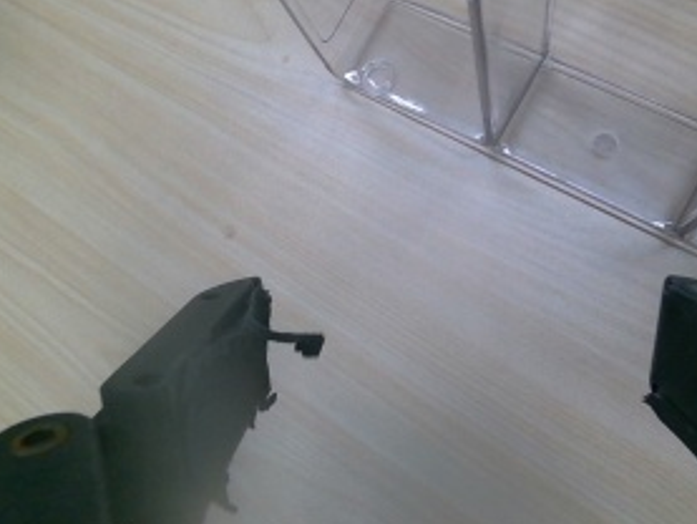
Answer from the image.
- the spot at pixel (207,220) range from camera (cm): 26
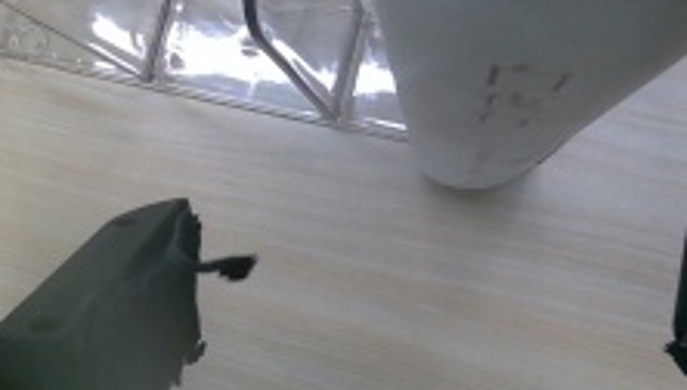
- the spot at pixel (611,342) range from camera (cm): 24
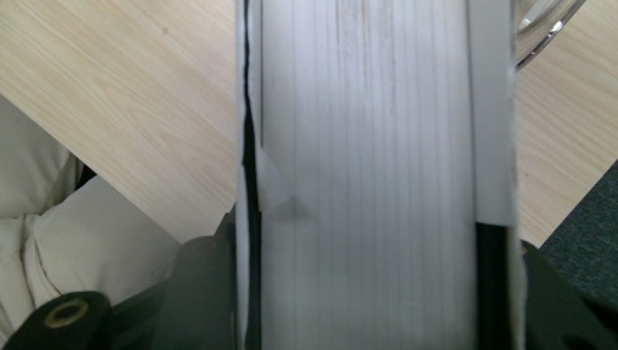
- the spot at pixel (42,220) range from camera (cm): 41
